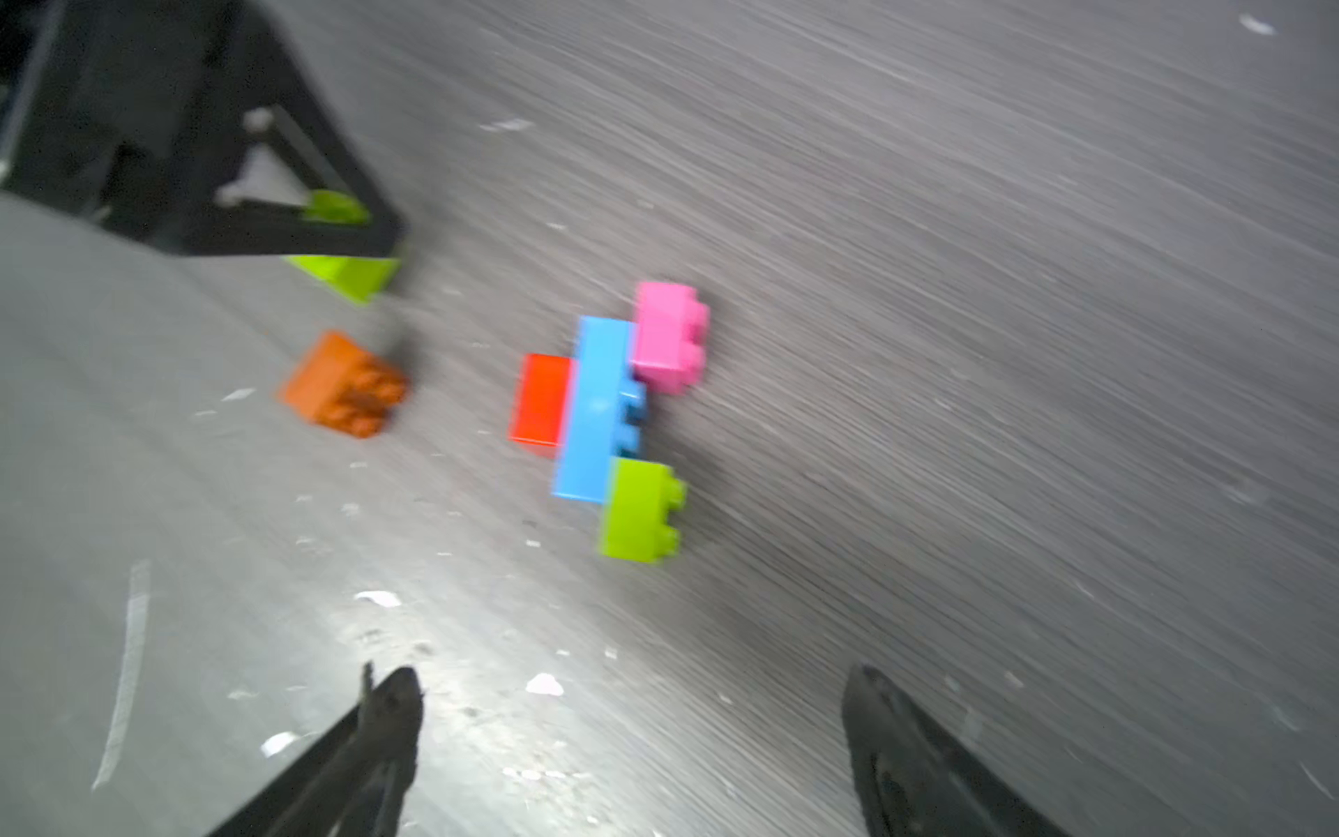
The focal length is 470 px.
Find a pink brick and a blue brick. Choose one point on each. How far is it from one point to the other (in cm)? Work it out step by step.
Pink brick: pixel (671, 315), depth ≈ 17.1 cm
Blue brick: pixel (607, 399), depth ≈ 16.4 cm
Gap across the image ≈ 3.7 cm
Depth gap = 17.1 − 16.4 = 0.7 cm
Straight-line distance = √(gap across the image² + depth gap²) = √(3.7² + 0.7²) = 3.8 cm
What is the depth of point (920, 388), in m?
0.19
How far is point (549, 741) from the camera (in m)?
0.17
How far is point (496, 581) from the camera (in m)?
0.19
